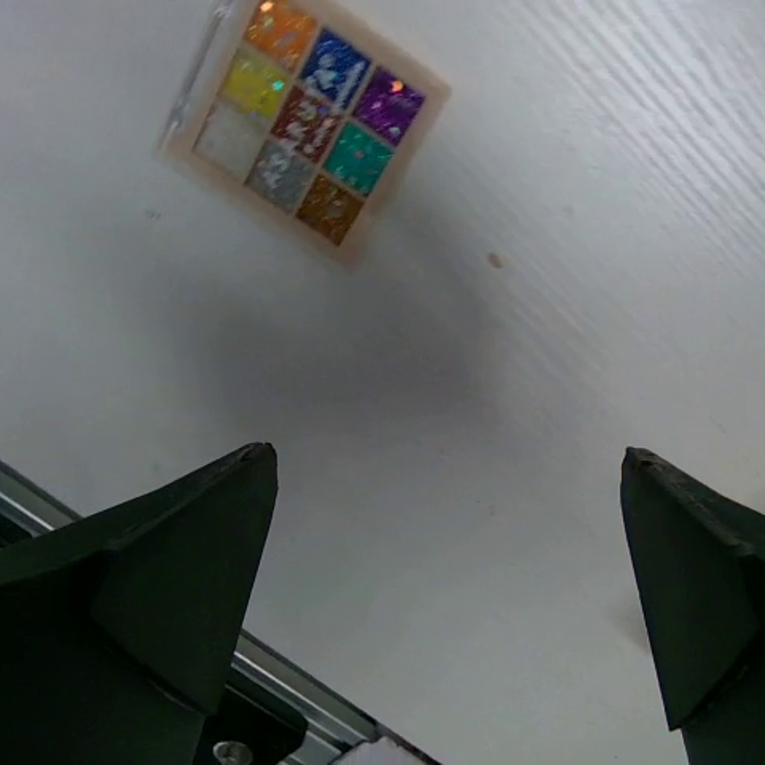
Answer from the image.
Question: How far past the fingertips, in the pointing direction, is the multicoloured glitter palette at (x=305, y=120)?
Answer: 11.3 cm

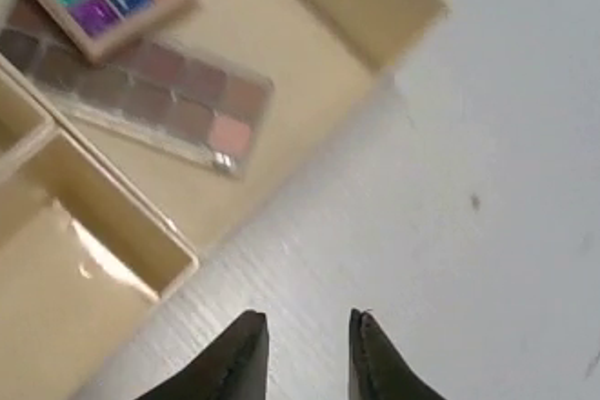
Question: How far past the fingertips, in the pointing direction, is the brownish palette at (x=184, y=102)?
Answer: 19.1 cm

